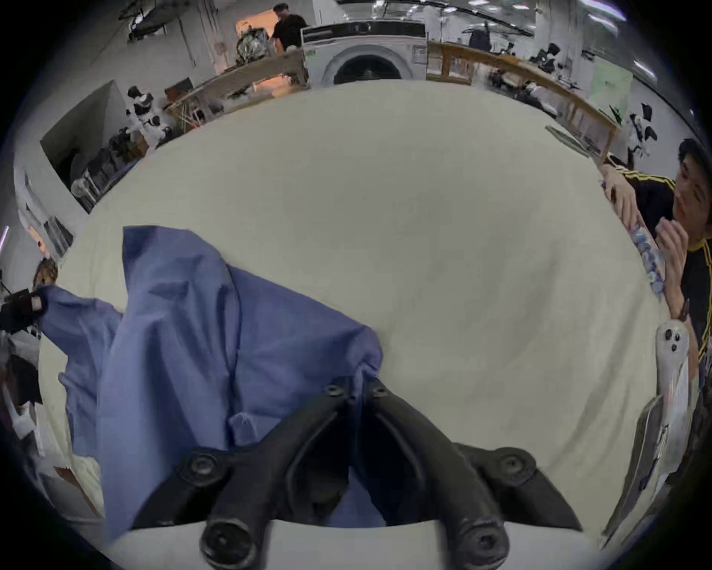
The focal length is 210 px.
measured depth of the spot at pixel 338,260:
15.5 cm
the spot at pixel 356,266 or the spot at pixel 258,193 farther away:
the spot at pixel 258,193
depth order the spot at pixel 421,194 vs the spot at pixel 496,279 - farther:
the spot at pixel 421,194
the spot at pixel 216,194 observed depth:
21.7 cm
camera depth of the spot at pixel 274,133:
28.6 cm
distance between the spot at pixel 421,194 and the spot at pixel 496,279:
9.6 cm
